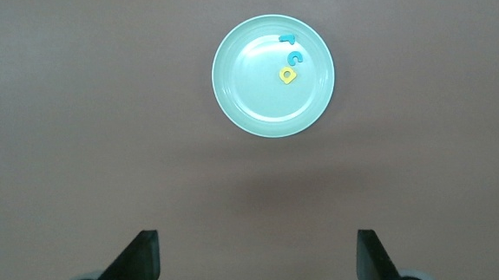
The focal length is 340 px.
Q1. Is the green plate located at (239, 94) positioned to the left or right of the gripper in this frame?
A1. My answer: left.

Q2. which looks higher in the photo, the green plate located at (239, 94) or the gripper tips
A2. The green plate located at (239, 94) is higher in the photo.

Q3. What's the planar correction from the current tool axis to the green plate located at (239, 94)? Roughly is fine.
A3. Move the gripper 2 inches left and 2 inches up.

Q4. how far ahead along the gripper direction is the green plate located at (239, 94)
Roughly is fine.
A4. 16 inches ahead.

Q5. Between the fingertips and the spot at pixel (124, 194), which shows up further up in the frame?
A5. The spot at pixel (124, 194) is further up in the frame.

